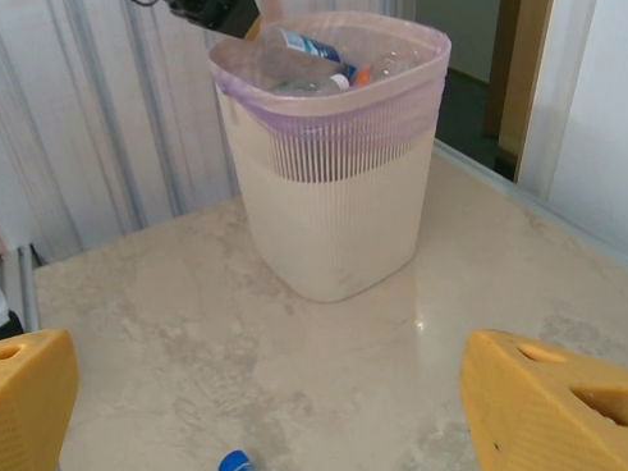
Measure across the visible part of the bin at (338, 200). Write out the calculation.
Physical size ≈ 24.9 cm
Edges: (238, 178), (435, 128)
Size in the image = √((435 - 238)² + (178 - 128)²) = 203 px
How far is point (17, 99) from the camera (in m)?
0.719
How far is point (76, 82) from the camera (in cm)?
74.4
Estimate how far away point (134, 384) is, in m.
0.581
